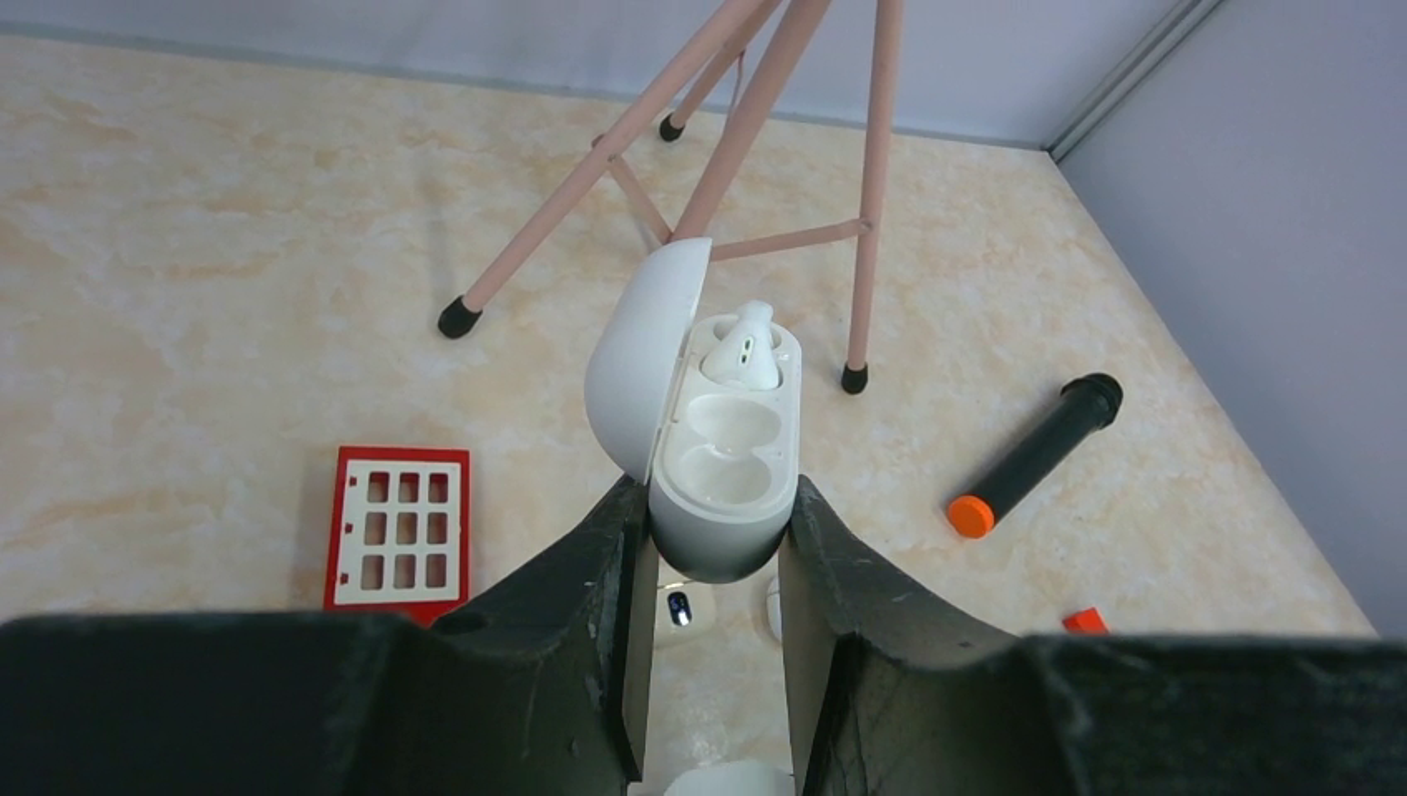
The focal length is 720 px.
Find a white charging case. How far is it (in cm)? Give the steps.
Location: (701, 438)
Endpoints: (634, 275), (780, 540)
Apparent span = √((780 − 634)² + (540 − 275)²) = 303 px
Real span ≈ 5.3 cm
Distance = focal length × real span ÷ apparent span = 720 × 5.3 ÷ 303 = 12.6 cm
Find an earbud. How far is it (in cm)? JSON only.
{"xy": [740, 364], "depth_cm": 13.2}
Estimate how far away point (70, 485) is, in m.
0.336
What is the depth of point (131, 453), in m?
0.353
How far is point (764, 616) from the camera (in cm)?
44.3
